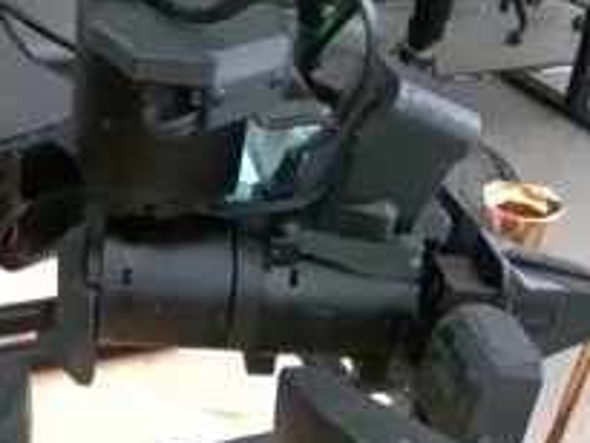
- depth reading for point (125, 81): 29.0 cm
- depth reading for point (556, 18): 439.3 cm
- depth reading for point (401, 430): 9.2 cm
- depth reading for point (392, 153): 33.7 cm
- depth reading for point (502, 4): 440.8 cm
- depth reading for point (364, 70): 33.9 cm
